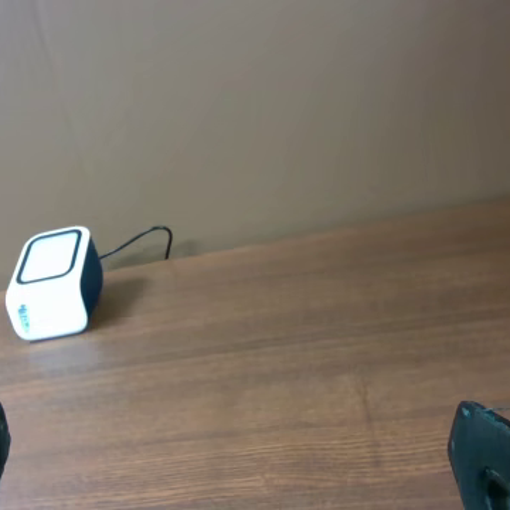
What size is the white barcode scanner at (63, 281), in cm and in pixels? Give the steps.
True span ≈ 11.1 cm
Endpoints: (8, 292), (102, 274)
Span in pixels = sqrt((102 - 8)^2 + (292 - 274)^2) = 96 px
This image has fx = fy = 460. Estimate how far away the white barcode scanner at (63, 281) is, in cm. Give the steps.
Depth = focal length * true span / span in pixels = 460 * 11.1 / 96 = 53.2 cm
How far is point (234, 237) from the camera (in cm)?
65.6
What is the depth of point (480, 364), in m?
0.345
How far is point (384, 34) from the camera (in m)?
0.534
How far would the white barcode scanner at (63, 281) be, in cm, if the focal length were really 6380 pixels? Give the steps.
Depth = focal length * true span / span in pixels = 6380 * 11.1 / 96 = 737.7 cm
